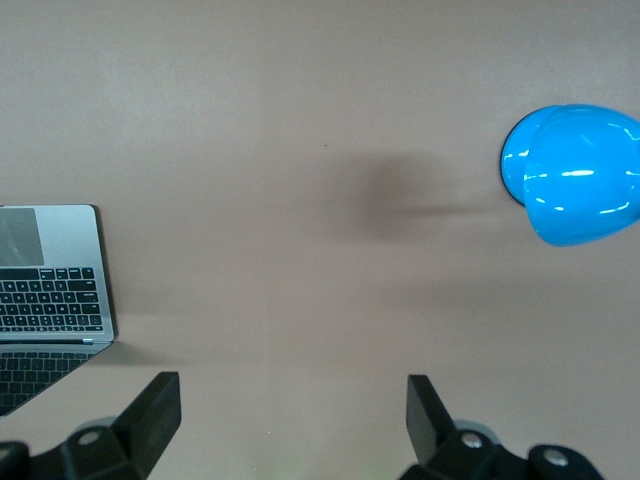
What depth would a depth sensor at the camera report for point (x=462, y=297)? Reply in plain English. The z-distance from the camera to point (x=462, y=297) is 58 cm.
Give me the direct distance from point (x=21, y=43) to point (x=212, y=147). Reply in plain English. The Euclidean distance from point (x=21, y=43) to point (x=212, y=147) measures 28 cm.
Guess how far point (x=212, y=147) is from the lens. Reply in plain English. Along the camera's viewing axis, point (x=212, y=147) is 53 cm out.
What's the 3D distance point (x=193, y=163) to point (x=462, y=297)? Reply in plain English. Point (x=462, y=297) lies at a distance from point (x=193, y=163) of about 44 cm.
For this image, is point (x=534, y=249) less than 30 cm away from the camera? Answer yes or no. No.
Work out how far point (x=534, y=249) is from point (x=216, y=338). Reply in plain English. Taking depth into account, point (x=534, y=249) and point (x=216, y=338) are 49 cm apart.
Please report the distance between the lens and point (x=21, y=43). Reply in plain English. The z-distance from the camera to point (x=21, y=43) is 50 cm.
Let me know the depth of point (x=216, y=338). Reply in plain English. Looking through the camera, point (x=216, y=338) is about 59 cm away.
